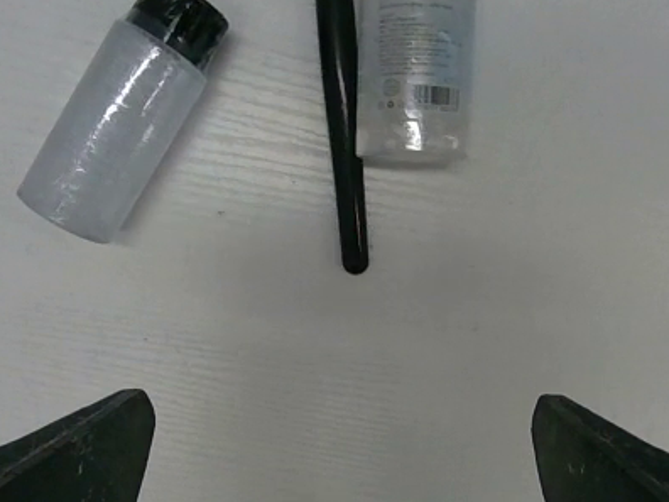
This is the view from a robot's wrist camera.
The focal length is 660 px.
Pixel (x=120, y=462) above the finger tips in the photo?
no
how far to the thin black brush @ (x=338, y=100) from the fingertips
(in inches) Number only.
5.4
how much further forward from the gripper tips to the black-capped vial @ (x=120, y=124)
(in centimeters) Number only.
10.8
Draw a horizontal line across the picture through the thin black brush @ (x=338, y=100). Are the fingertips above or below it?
below
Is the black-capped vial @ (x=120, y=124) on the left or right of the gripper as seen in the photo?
left
